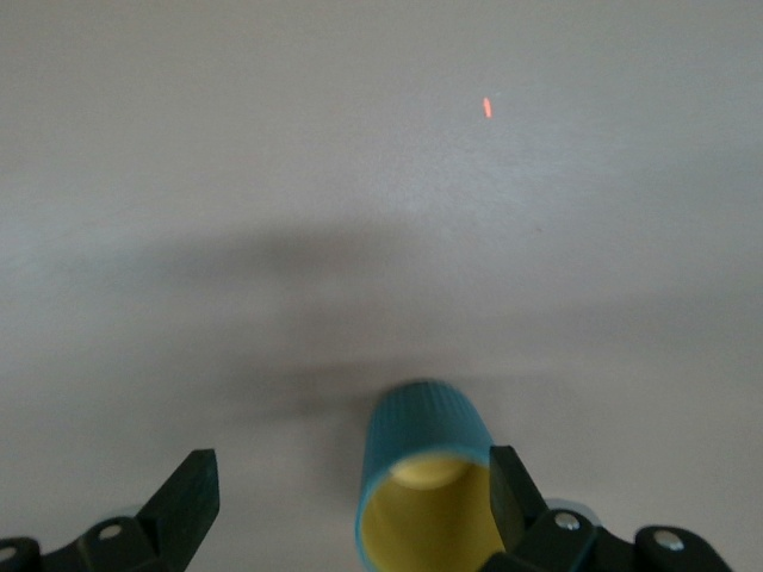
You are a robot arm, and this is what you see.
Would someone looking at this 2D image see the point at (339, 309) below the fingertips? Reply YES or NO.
NO
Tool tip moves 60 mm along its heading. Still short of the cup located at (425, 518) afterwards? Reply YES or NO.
YES
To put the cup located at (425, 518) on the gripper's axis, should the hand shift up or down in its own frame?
down
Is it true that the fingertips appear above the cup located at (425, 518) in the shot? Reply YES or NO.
YES
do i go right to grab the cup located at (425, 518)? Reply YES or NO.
YES
